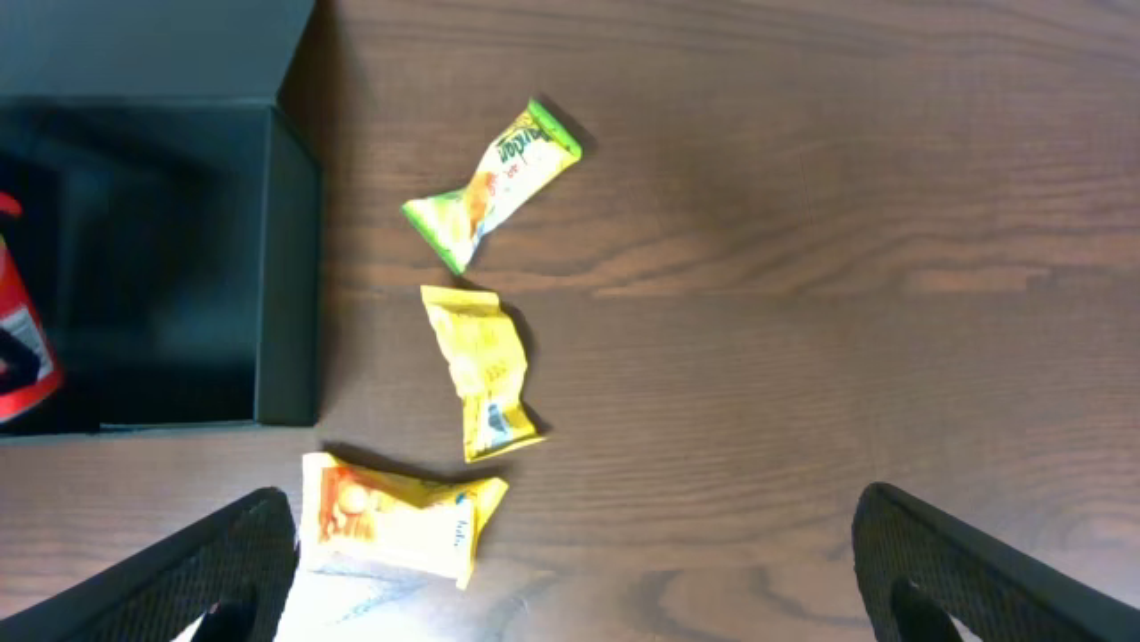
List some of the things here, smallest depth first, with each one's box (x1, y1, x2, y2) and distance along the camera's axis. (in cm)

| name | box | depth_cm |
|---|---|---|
| yellow snack packet | [299, 453, 508, 588] | 32.8 |
| yellow snack packet | [422, 285, 543, 462] | 35.4 |
| black box | [0, 0, 322, 428] | 38.0 |
| yellow snack packet | [403, 100, 582, 275] | 38.0 |

